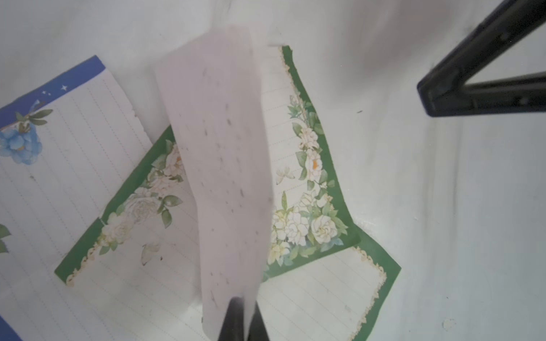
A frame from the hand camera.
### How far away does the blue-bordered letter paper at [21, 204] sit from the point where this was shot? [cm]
11.5 cm

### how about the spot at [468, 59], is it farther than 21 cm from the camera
no

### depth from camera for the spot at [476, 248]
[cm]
18.7 cm

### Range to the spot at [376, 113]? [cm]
17.3 cm

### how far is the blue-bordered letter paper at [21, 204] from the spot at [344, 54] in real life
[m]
0.208 m

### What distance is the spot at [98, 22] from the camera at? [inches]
5.1 in

